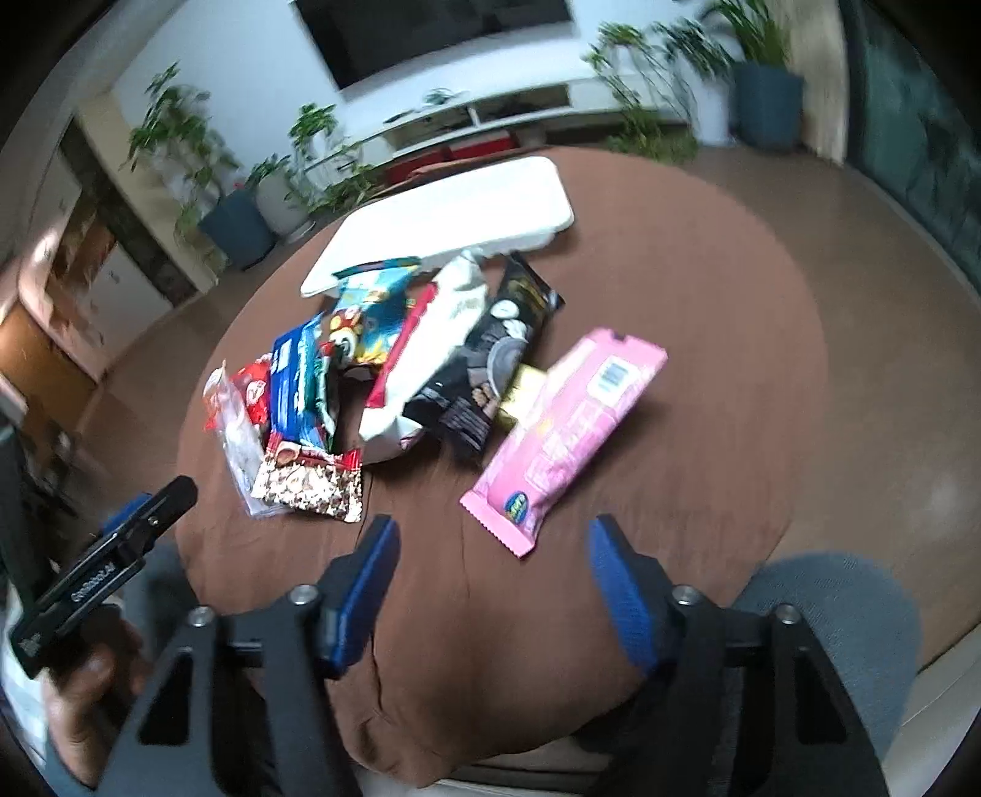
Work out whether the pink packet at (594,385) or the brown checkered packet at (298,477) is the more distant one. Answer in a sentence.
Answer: The more distant is the brown checkered packet.
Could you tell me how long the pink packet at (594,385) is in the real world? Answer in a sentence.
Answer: That's around 126 millimeters.
